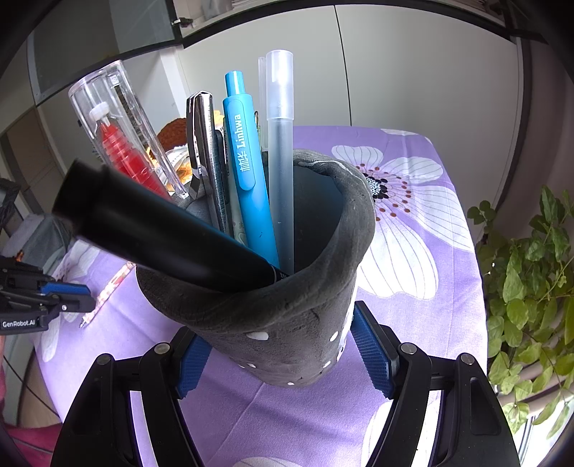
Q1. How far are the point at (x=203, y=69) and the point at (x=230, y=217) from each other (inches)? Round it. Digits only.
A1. 29

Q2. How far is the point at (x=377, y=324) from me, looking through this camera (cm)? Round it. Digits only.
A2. 9

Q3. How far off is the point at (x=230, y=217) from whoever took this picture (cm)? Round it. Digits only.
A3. 8

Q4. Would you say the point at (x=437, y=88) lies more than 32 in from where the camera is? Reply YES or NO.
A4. NO

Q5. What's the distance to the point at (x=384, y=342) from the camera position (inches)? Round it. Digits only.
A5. 3

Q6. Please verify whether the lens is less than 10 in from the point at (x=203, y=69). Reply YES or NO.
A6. NO

